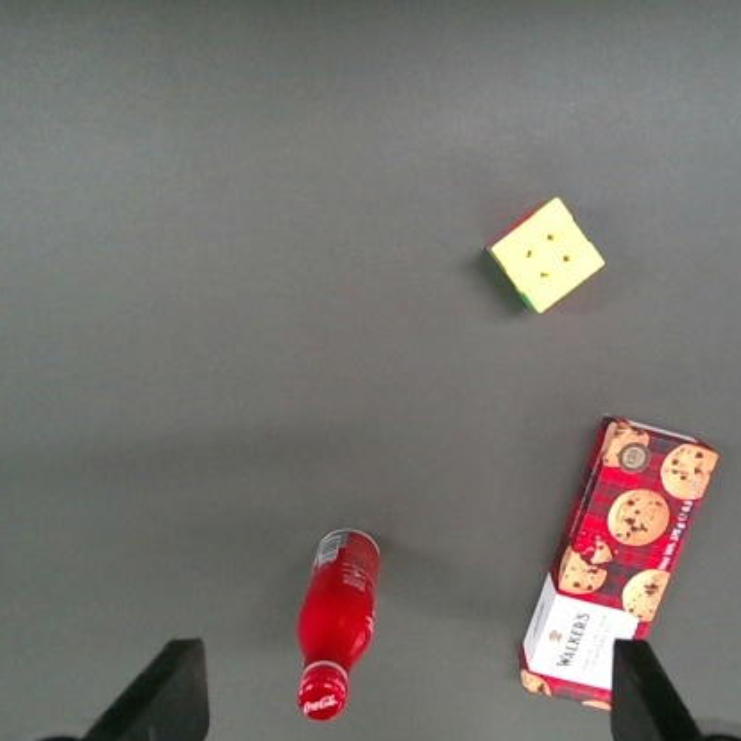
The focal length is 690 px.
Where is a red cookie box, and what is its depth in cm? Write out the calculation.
Position in the image: (648, 473)
Endpoints: (562, 546), (667, 584)
Size in the image = √((667 - 562)² + (584 - 546)²) = 112 px
Real size ≈ 9.0 cm
Distance = focal length · real size / size in the image = 690 · 9.0 / 112 = 55.4 cm
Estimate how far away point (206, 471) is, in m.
0.557
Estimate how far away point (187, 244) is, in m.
0.510
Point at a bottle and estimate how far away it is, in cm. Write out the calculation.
Position in the image: (335, 620)
Endpoints: (297, 621), (372, 628)
Size in the image = √((372 - 297)² + (628 - 621)²) = 75 px
Real size ≈ 5.1 cm
Distance = focal length · real size / size in the image = 690 · 5.1 / 75 = 46.9 cm
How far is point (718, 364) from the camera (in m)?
0.549
